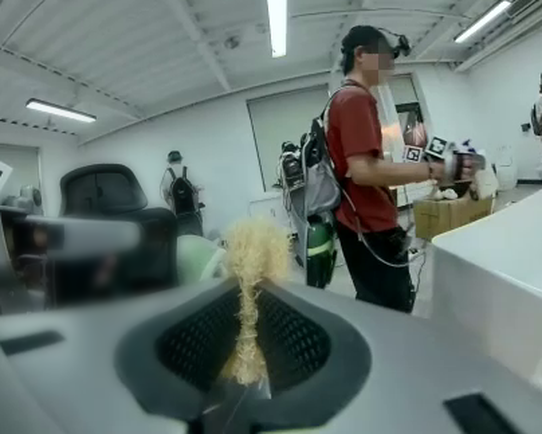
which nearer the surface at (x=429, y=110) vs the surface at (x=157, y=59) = surface at (x=157, y=59)
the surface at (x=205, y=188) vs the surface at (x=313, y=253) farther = surface at (x=205, y=188)
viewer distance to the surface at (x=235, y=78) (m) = 2.92
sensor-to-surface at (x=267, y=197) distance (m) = 2.97
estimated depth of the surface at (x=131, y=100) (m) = 2.65
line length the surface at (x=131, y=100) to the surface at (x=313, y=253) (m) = 3.81
